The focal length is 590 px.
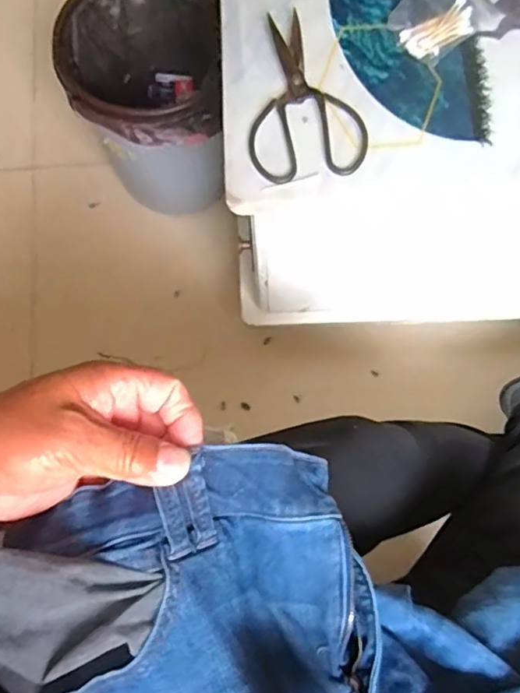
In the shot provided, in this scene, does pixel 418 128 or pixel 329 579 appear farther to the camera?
pixel 418 128

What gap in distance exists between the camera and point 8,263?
1.035 meters

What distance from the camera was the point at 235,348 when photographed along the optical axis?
96.4cm

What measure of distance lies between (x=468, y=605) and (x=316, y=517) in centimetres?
15.2

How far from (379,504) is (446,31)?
1.648 ft

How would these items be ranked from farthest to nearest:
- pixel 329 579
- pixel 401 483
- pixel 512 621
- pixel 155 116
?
pixel 155 116 → pixel 401 483 → pixel 512 621 → pixel 329 579

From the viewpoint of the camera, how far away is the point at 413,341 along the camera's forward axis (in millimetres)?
965

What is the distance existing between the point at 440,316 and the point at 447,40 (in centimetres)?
35.5

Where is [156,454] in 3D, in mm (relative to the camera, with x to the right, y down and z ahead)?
(-57, 61, 322)

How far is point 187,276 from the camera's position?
39.78 inches

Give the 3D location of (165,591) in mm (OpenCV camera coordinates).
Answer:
(-50, 131, 301)

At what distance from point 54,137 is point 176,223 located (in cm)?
32.4

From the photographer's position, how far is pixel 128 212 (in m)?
1.045

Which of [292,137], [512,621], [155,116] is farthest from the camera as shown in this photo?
[155,116]

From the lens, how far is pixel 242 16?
0.661 m

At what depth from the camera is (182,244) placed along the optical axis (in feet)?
3.350

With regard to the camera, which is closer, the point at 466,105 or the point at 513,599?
the point at 513,599

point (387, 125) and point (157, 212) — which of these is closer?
point (387, 125)

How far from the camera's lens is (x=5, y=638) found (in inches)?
12.09

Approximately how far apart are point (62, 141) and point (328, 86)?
0.685 metres

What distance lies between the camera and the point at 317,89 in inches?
24.95

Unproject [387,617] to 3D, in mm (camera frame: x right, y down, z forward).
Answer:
(86, 183, 373)

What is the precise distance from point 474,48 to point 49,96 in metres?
0.809
